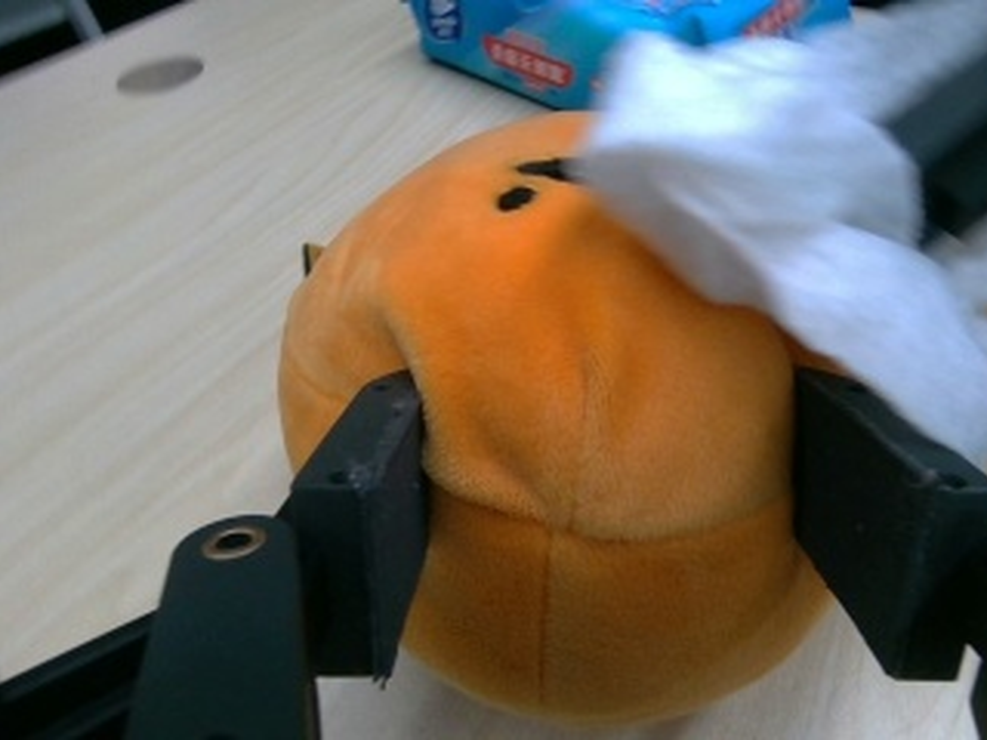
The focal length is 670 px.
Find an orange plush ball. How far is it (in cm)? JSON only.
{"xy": [621, 593], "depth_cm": 8.3}
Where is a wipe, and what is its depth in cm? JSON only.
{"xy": [744, 161], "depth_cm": 7.5}
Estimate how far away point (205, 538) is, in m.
0.064
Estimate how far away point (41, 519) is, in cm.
19.2
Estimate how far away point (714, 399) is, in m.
0.082
